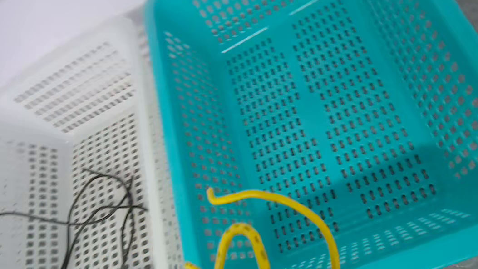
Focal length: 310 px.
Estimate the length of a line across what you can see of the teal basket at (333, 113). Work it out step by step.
Real span: about 26.4 cm
Endpoints: (178, 216), (470, 23)
Span in pixels = sqrt((470 - 178)^2 + (216 - 23)^2) = 350 px
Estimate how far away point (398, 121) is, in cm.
32.3
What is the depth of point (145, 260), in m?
0.380
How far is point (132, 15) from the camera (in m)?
0.428
